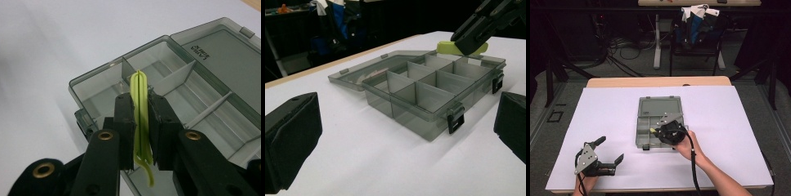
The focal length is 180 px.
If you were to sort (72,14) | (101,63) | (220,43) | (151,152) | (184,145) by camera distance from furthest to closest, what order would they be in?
(72,14) > (220,43) > (101,63) > (151,152) > (184,145)

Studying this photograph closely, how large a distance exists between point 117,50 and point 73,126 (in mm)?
123

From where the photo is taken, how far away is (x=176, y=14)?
0.978 feet

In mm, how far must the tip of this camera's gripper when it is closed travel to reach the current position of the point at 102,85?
103

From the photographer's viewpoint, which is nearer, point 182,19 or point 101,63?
point 101,63

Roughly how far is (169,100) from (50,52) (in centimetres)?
17.2

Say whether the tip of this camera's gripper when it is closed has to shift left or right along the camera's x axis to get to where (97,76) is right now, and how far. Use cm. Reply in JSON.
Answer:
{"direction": "left", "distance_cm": 3.9}

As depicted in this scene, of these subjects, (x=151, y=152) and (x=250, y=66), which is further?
(x=250, y=66)

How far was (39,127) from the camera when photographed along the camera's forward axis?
0.613 ft

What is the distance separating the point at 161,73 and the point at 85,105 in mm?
105

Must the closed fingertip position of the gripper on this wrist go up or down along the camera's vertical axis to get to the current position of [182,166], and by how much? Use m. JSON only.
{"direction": "down", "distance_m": 0.020}

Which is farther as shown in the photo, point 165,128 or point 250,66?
point 250,66

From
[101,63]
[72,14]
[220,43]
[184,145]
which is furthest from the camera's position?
[72,14]

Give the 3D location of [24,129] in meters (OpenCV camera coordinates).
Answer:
(-0.114, 0.034, 0.185)

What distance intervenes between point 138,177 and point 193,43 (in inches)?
7.32

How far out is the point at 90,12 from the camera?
0.290m

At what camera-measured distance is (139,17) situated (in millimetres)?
289

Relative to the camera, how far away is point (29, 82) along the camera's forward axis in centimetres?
21.4

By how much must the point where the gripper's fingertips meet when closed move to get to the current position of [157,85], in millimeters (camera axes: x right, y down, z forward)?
(21, -19, 64)

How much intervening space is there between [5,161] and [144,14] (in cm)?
27.8

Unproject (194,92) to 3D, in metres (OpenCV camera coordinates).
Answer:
(0.078, -0.006, 0.219)

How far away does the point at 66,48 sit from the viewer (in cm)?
24.7

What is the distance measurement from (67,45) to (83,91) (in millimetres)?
99

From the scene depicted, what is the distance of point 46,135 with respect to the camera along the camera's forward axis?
0.600ft

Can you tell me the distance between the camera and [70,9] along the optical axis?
29.1 centimetres

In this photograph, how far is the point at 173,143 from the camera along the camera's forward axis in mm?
74

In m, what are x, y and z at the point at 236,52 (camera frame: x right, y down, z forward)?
(0.149, -0.064, 0.253)
